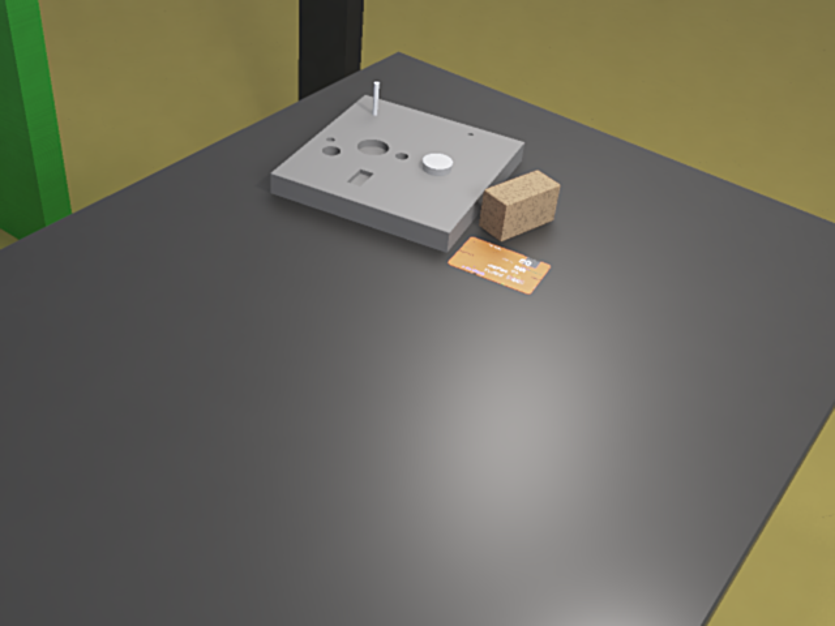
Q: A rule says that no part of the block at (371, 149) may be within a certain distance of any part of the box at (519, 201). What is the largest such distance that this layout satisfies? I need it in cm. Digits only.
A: 0.9
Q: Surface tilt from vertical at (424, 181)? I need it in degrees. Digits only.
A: 90
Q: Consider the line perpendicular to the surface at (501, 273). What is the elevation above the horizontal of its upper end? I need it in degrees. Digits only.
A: 90
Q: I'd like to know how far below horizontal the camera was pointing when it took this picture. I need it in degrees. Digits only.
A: 39
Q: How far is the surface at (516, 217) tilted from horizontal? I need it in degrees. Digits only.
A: 90
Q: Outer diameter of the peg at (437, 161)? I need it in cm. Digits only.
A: 3.1
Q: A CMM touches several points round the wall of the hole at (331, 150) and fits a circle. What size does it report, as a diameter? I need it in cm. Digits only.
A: 2.0
